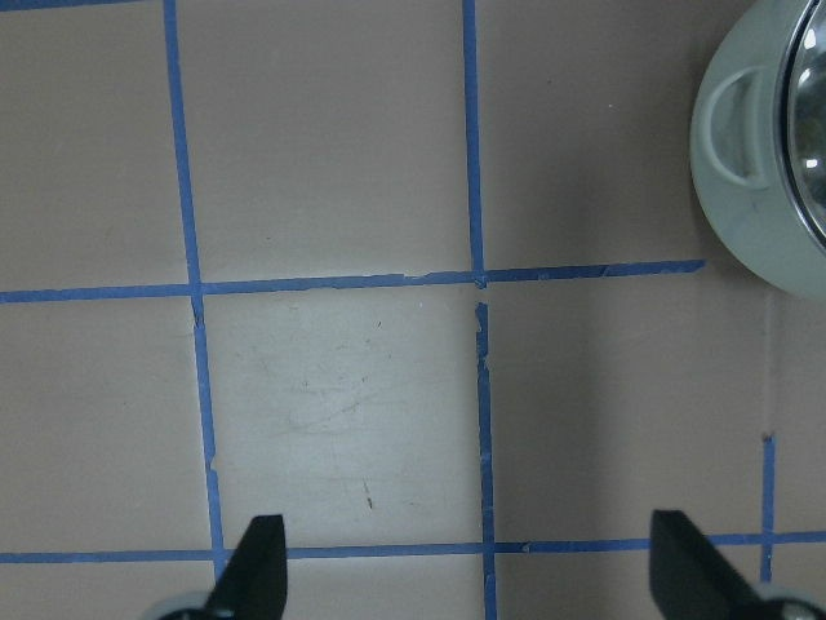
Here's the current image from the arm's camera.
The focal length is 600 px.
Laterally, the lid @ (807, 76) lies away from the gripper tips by 22.2cm to the right.
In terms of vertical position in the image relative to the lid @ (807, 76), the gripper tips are further down.
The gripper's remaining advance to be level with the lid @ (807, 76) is 21.4cm.
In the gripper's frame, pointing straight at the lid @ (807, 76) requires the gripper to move up.
